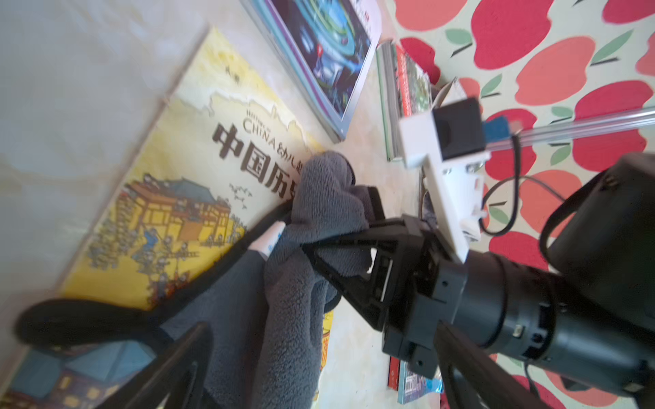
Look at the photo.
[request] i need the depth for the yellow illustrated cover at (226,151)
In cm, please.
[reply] 15.4 cm.
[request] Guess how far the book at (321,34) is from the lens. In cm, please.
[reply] 24.3 cm.
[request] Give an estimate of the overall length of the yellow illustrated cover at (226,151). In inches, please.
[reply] 6.3 in.
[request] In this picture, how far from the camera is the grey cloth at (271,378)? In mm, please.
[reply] 121 mm.
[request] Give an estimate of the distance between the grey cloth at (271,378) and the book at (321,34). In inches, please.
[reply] 11.1 in.
